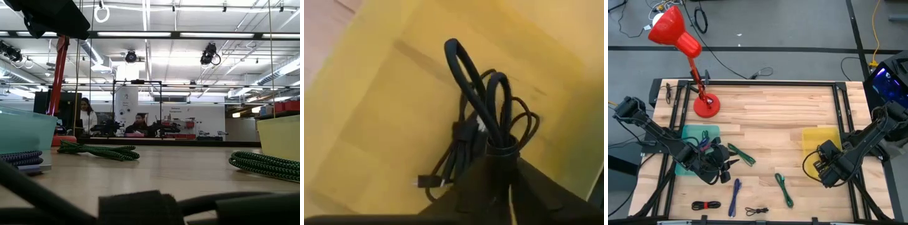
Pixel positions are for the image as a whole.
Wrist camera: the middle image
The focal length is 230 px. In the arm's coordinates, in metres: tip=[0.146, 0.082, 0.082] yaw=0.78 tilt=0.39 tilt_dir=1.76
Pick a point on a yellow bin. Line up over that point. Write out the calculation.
Yellow bin: pixel (381, 112)
Where the gripper would land: (469, 148)
Offset right in the picture ≈ -0.070 m
Offset up in the picture ≈ 0.029 m
Picture right, in the arm's axes = (cos(yaw), sin(yaw)) = (cos(0.78), sin(0.78)) = (0.711, 0.703)
Picture up, in the arm's axes = (-sin(yaw), cos(yaw)) = (-0.703, 0.711)
Move = offset right * picture right + offset up * picture up = -0.070 * (0.711, 0.703) + 0.029 * (-0.703, 0.711) = (-0.070, -0.029) m
Goal = tip + move = (0.146, 0.082) + (-0.070, -0.029) = (0.076, 0.053) m
Distance to move = sqrt((-0.070)^2 + (-0.029)^2) = 0.076 m
Lined up already (within 0.02 m)? 0.076 >= 0.02, so no
